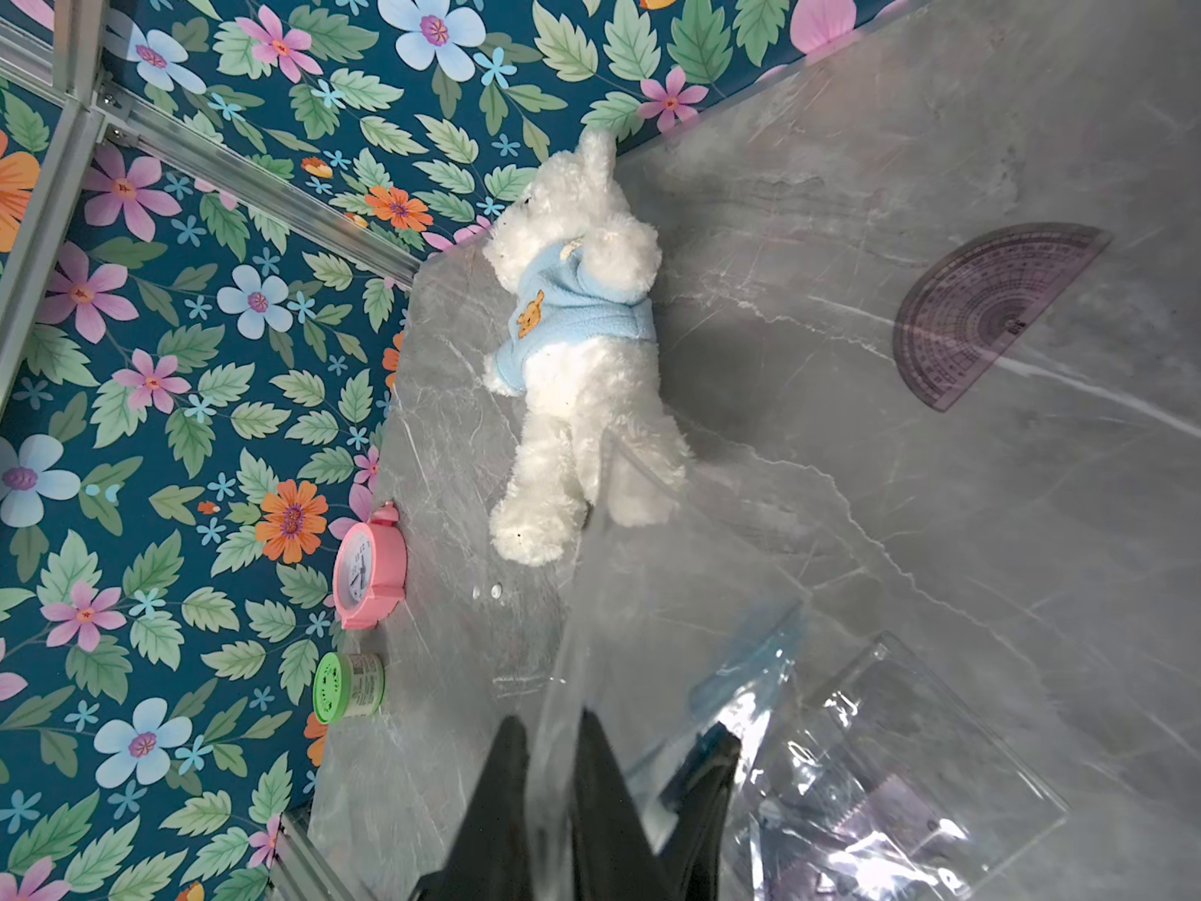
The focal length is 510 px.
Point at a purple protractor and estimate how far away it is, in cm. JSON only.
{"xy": [992, 309], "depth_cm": 26.6}
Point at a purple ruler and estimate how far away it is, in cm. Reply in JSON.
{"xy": [890, 827], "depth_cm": 25.0}
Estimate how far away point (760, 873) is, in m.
0.28
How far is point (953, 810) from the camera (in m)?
0.24
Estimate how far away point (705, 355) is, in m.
0.38
